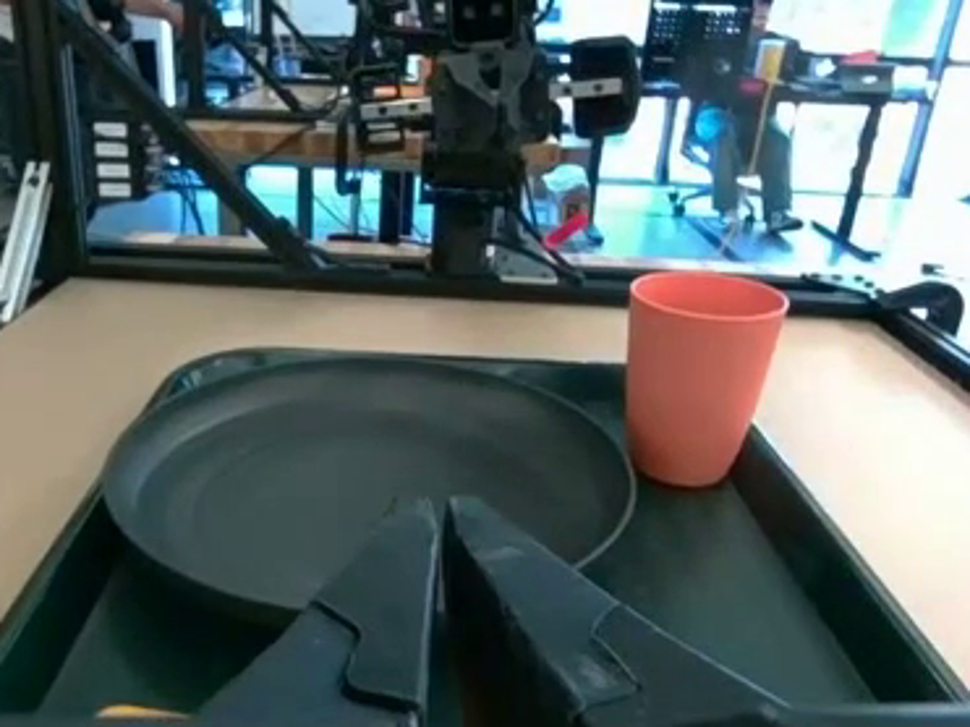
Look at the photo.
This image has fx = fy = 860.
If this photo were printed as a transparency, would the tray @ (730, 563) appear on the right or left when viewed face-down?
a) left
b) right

a

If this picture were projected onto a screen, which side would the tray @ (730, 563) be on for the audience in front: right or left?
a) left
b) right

b

